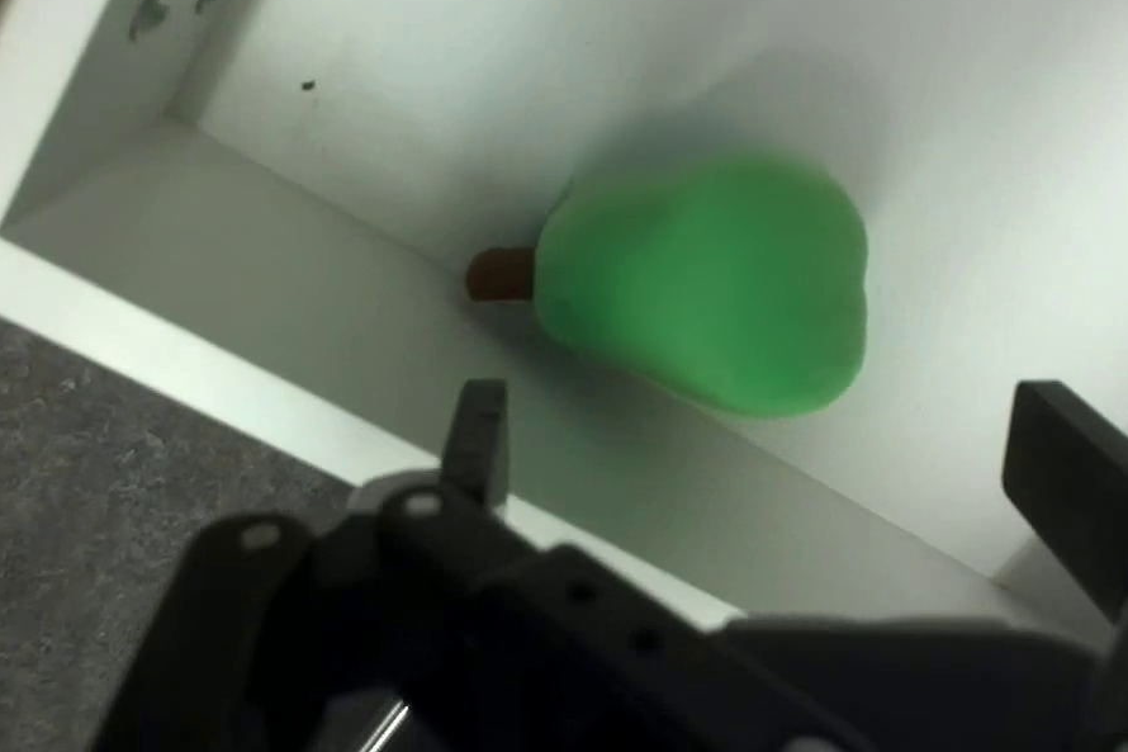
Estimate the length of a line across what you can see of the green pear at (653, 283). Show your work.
True span ≈ 7.8 cm
Edges: (534, 283), (865, 283)
Span in pixels = 865 - 534 = 331 px
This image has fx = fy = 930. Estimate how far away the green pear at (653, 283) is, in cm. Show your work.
Distance = focal length · true span / span in pixels = 930 · 7.8 / 331 = 21.9 cm
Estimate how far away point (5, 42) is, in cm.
13.6
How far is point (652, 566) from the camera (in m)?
0.19
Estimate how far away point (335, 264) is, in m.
0.21
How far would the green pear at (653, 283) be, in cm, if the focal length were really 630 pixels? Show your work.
Distance = focal length · true span / span in pixels = 630 · 7.8 / 331 = 14.8 cm
